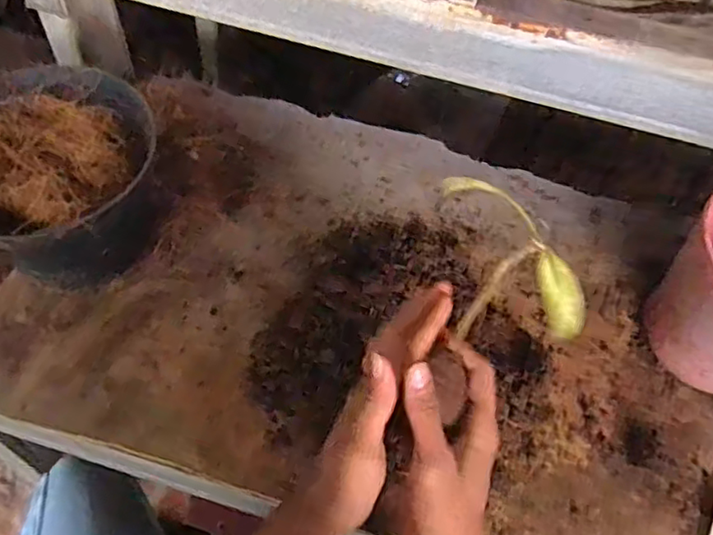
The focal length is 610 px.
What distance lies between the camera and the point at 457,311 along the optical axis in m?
0.568

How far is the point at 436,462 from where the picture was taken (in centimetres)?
36.1

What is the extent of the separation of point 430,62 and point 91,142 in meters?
0.277

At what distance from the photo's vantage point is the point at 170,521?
624 millimetres

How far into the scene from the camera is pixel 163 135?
604mm

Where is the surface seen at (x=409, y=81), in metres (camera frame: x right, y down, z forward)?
(0.087, -0.307, 0.988)

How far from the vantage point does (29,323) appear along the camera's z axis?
0.529m

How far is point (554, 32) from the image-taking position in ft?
1.416

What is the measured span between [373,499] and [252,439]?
164mm

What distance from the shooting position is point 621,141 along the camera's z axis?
1.061 metres

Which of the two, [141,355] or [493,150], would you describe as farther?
[493,150]

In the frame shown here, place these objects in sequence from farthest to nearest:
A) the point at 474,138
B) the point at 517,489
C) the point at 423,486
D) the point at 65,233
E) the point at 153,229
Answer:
1. the point at 474,138
2. the point at 153,229
3. the point at 517,489
4. the point at 65,233
5. the point at 423,486

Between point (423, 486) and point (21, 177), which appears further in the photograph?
point (21, 177)

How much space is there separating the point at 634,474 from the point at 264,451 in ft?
0.998

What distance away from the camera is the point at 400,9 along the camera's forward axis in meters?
0.446

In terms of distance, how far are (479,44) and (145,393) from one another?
0.385 metres

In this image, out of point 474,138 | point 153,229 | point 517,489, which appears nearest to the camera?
point 517,489

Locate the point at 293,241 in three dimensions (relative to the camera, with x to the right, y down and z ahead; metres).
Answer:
(-0.061, -0.026, 0.592)

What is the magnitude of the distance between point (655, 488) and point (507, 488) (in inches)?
4.88

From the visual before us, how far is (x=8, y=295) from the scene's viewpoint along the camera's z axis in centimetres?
54.0

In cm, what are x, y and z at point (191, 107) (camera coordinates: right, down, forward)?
(-17.8, -17.3, 64.7)

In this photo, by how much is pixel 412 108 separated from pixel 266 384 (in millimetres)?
635

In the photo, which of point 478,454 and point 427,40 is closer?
point 478,454
